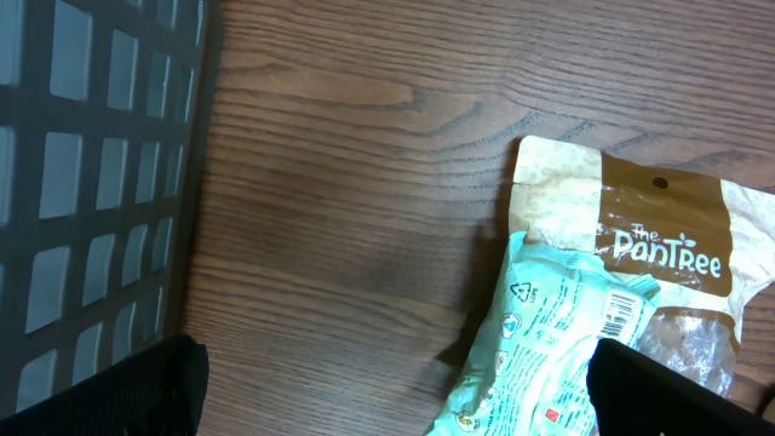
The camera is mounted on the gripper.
Query: Is the PanTree pouch located at 673,224 less than 28 cm from where the fingers end? (Y/N)
Result: Y
Query: How far would my fingertips travel in a straight line to get to the teal packet?
Result: Approximately 11.8 cm
